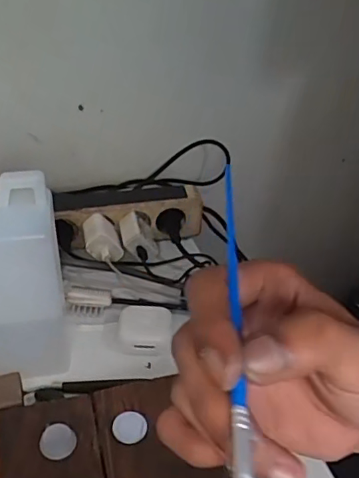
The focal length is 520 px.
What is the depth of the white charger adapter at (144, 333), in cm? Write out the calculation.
Edge pixels: (117, 331), (172, 331)
True size ≈ 5.5 cm
Size in the image = 172 − 117 = 55 px
Depth = focal length × true size ÷ size in the image = 520 × 5.5 ÷ 55 = 52.0 cm
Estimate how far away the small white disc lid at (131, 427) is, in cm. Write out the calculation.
Edge pixels: (111, 428), (148, 427)
True size ≈ 2.9 cm
Size in the image = √((148 − 111)² + (428 − 427)²) = 37 px
Depth = focal length × true size ÷ size in the image = 520 × 2.9 ÷ 37 = 40.8 cm
